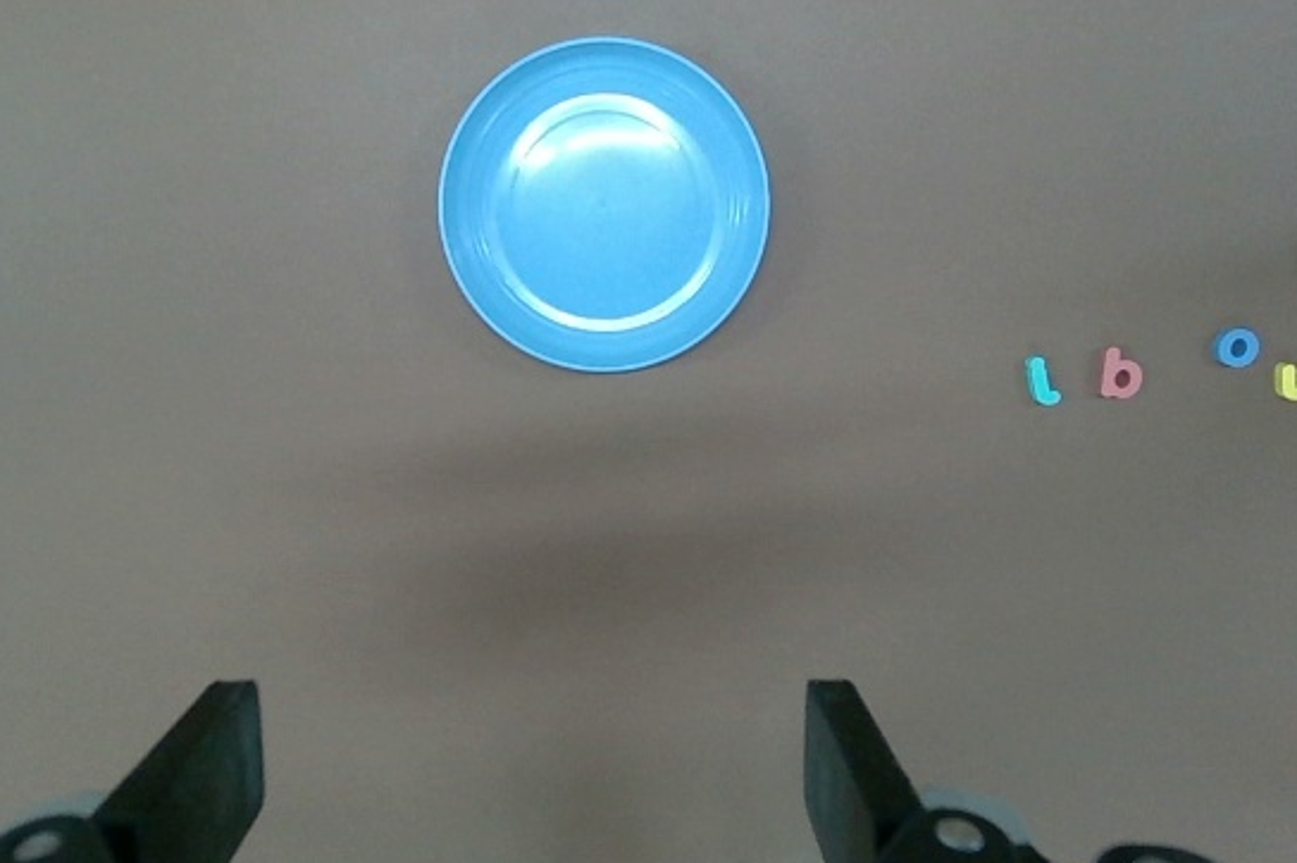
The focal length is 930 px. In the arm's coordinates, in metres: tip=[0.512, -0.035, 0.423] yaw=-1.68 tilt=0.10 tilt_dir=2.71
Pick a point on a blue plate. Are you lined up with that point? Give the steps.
Blue plate: at (604, 203)
Where the gripper would land: (598, 331)
Offset right in the image ≈ 0.005 m
Offset up in the image ≈ 0.078 m
Image right, in the arm's axes = (cos(yaw), sin(yaw)) = (cos(-1.68), sin(-1.68)) = (-0.109, -0.994)
Image up, in the arm's axes = (-sin(yaw), cos(yaw)) = (0.994, -0.109)
Move = offset right · image right + offset up · image up = 0.005 · (-0.109, -0.994) + 0.078 · (0.994, -0.109) = (0.077, -0.013) m
Target = tip + move = (0.512, -0.035) + (0.077, -0.013) = (0.589, -0.048) m
Distance to move = √(0.077² + (-0.013)²) = 0.078 m
Lined up (within 0.02 m)? 0.078 ≥ 0.02, so no
